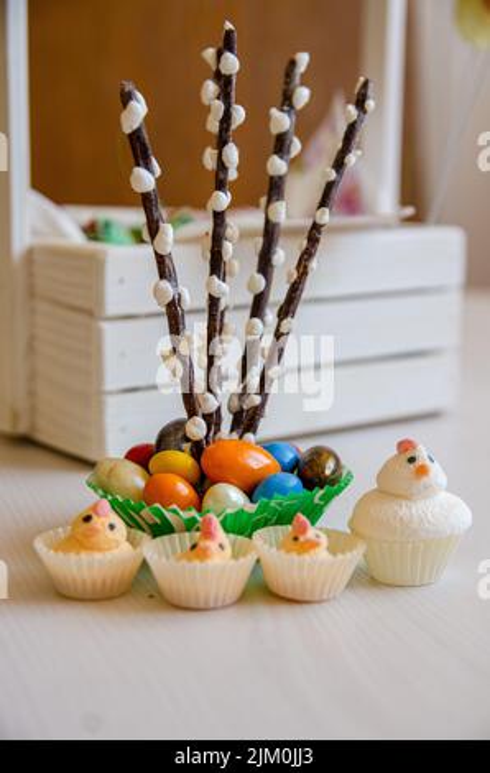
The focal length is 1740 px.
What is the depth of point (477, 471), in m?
0.87
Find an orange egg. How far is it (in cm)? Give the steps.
Position in the image: (237, 464)
Edge pixels: (201, 459), (280, 469)
Apparent span = sqrt((280 - 201)**2 + (469 - 459)**2) = 80 px
Physical span ~ 3.3 cm
Depth = focal length * physical span / apparent span = 1740 * 3.3 / 80 = 71.8 cm
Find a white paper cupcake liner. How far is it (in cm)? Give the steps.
Position in the image: (89, 568)
Edge pixels: (43, 563), (137, 571)
Apparent span = sqrt((137 - 43)**2 + (571 - 563)**2) = 94 px
Physical span ~ 3.6 cm
Depth = focal length * physical span / apparent span = 1740 * 3.6 / 94 = 66.6 cm
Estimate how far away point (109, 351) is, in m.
0.84
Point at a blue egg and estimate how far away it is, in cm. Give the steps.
Position in the image: (277, 486)
Edge pixels: (252, 494), (300, 481)
Apparent span = sqrt((300 - 252)**2 + (494 - 481)**2) = 50 px
Physical span ~ 2.0 cm
Depth = focal length * physical span / apparent span = 1740 * 2.0 / 50 = 69.6 cm
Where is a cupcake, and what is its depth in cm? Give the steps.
Position in the image: (410, 518)
Edge pixels: (405, 584), (415, 441)
Apparent span = sqrt((415 - 405)**2 + (584 - 441)**2) = 143 px
Physical span ~ 5.6 cm
Depth = focal length * physical span / apparent span = 1740 * 5.6 / 143 = 68.1 cm
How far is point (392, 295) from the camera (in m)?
0.96
